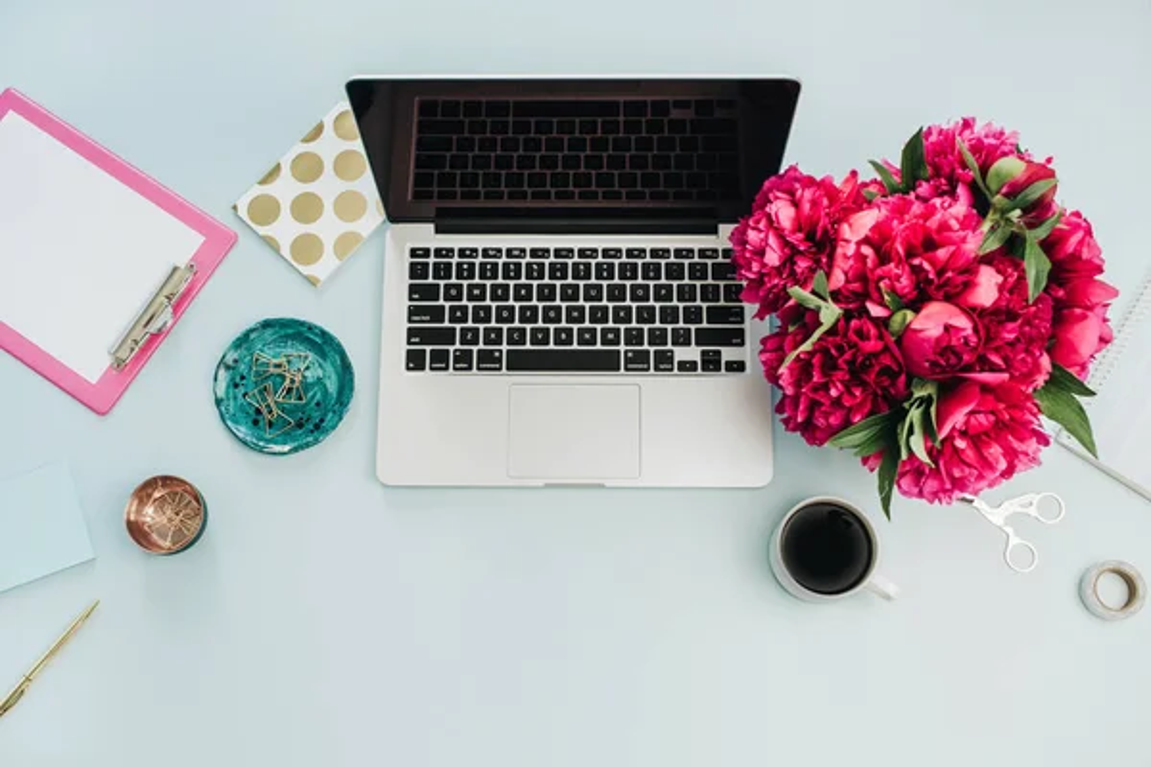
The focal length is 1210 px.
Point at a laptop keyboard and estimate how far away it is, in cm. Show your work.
Pixel: (574, 311)
Endpoints: (409, 307), (743, 315)
Size in pixels = sqrt((743 - 409)^2 + (315 - 307)^2) = 334 px
Physical size: about 26.5 cm
Depth = focal length * physical size / size in pixels = 1210 * 26.5 / 334 = 96.0 cm
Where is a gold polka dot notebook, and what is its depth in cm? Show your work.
Pixel: (317, 198)
Endpoints: (292, 265), (350, 108)
Size in pixels = sqrt((350 - 292)^2 + (265 - 108)^2) = 167 px
Physical size: about 13.8 cm
Depth = focal length * physical size / size in pixels = 1210 * 13.8 / 167 = 100.0 cm
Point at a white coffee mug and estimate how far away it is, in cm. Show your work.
Pixel: (860, 583)
Endpoints: (774, 535), (898, 587)
Size in pixels = sqrt((898 - 774)^2 + (587 - 535)^2) = 134 px
Physical size: about 10.0 cm
Depth = focal length * physical size / size in pixels = 1210 * 10.0 / 134 = 90.3 cm
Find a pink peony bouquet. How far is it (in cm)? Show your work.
Pixel: (927, 311)
Endpoints: (766, 185), (1092, 438)
Size in pixels = sqrt((1092 - 766)^2 + (438 - 185)^2) = 413 px
Physical size: about 27.5 cm
Depth = focal length * physical size / size in pixels = 1210 * 27.5 / 413 = 80.6 cm
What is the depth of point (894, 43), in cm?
100.7
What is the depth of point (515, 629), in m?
0.941
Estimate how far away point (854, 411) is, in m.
0.823
